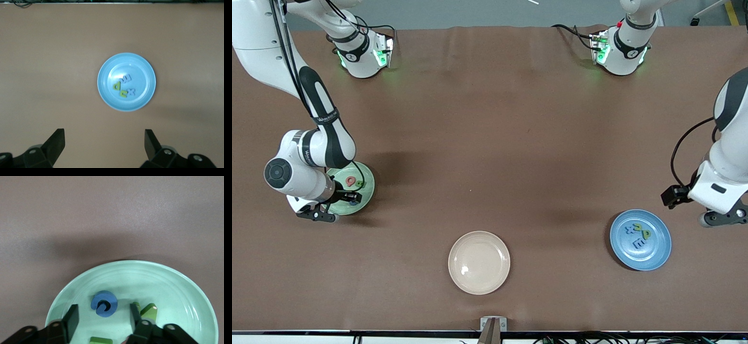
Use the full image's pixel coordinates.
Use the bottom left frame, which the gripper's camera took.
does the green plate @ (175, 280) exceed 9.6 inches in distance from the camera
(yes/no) no
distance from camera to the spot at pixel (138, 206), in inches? about 5.8 inches
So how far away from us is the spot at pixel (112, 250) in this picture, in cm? about 15.9 centimetres
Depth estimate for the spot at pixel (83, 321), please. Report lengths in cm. about 17.5 centimetres
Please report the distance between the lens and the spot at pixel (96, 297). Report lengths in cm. about 16.1 centimetres
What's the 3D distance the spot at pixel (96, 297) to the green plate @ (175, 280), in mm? about 92 millimetres
